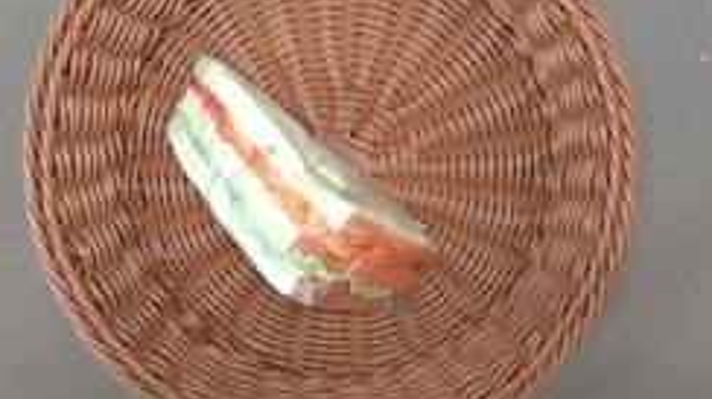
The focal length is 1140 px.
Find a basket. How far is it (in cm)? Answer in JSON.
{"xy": [491, 27], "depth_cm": 56.0}
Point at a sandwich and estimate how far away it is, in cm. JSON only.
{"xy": [293, 187], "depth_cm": 48.5}
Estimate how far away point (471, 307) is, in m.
0.590
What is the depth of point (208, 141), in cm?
53.7
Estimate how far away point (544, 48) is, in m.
0.547
